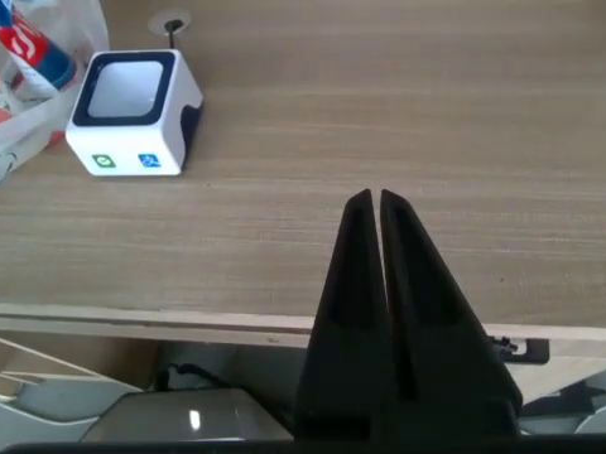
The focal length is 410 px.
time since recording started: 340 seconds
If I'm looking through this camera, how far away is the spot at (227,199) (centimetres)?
40

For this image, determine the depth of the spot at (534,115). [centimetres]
42

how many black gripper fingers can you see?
there are two black gripper fingers.

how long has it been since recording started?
it's been 340 seconds since recording started.

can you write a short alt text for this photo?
a robot gripper's view of a wooden desk with a small white device and a plastic bag at the upper left.

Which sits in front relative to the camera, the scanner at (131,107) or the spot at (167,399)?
scanner at (131,107)

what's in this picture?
a black gripper points over a mostly bare wood-grain desk, with a white boxy device and a plastic bag of stuff in the top left corner.

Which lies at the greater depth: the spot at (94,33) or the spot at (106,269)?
spot at (94,33)

